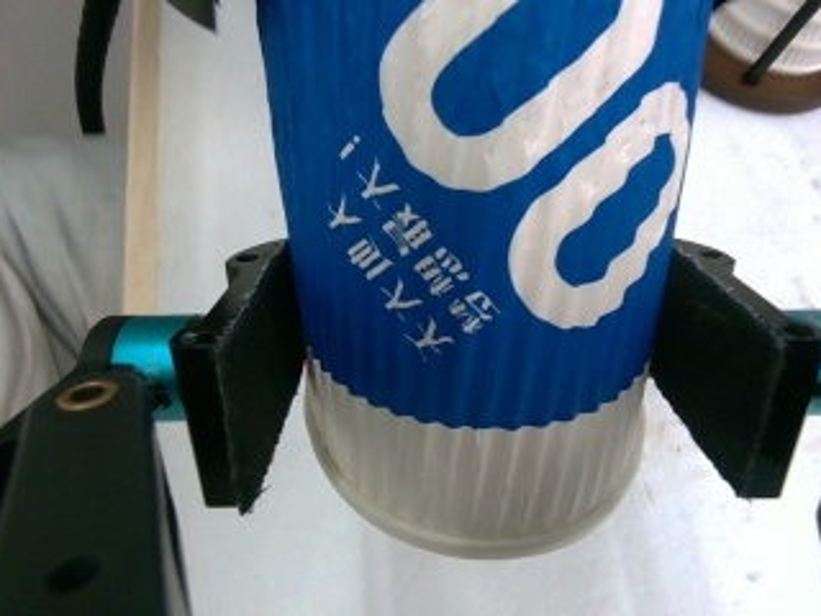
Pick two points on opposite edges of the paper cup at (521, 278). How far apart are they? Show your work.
True span ≈ 6.0 cm
Edges: (296, 278), (663, 278)
Span in the image = 663 - 296 = 367 px
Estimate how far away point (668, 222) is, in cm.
8.5
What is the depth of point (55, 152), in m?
0.312
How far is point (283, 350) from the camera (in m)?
0.097
